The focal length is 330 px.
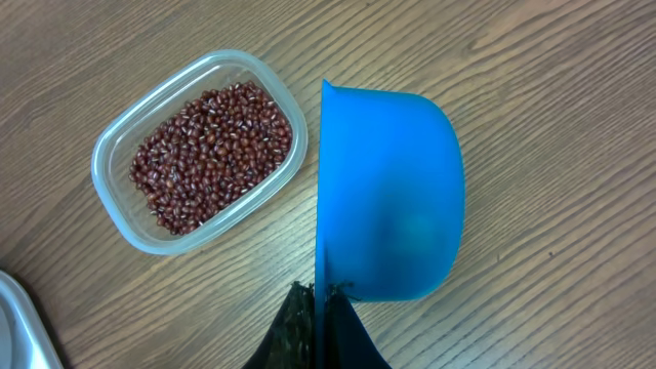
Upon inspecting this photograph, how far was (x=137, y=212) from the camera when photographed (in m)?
0.26

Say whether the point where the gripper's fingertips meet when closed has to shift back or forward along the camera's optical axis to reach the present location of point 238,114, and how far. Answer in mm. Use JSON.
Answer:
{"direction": "forward", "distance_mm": 180}

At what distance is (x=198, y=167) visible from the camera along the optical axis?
0.26 metres

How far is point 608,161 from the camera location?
0.934 ft

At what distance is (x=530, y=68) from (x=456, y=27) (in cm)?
7.6

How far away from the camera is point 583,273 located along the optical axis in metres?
0.28

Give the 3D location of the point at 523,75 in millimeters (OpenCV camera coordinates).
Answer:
(180, -98, 299)

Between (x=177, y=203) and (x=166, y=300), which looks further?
(x=166, y=300)

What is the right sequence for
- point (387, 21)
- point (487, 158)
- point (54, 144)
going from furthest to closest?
1. point (54, 144)
2. point (387, 21)
3. point (487, 158)

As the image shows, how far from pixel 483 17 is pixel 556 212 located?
0.618 ft

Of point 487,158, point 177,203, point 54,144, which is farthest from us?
point 54,144

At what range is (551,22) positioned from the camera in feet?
0.99

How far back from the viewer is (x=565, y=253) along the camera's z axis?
0.922 ft

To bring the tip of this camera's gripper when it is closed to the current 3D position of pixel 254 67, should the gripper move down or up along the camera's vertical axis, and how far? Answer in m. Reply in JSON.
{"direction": "up", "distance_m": 0.122}

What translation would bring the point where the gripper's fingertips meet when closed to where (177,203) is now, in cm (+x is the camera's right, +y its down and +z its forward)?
(-11.9, -1.8, 17.3)

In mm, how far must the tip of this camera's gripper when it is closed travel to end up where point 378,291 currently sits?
17

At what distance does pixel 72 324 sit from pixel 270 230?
0.701ft

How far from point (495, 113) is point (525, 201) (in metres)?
0.08

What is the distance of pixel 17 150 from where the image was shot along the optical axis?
1.120ft

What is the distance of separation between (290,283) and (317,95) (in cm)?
17.6

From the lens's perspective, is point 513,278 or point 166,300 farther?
point 166,300

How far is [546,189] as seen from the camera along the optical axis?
287mm

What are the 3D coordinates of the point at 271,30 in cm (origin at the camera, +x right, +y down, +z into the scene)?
(-5.3, -15.1, 32.7)

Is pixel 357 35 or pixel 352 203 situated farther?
pixel 357 35

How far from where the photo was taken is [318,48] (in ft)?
1.05

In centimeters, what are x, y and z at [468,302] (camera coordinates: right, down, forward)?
(12.4, 10.3, 28.5)

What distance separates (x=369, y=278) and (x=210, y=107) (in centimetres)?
22.7
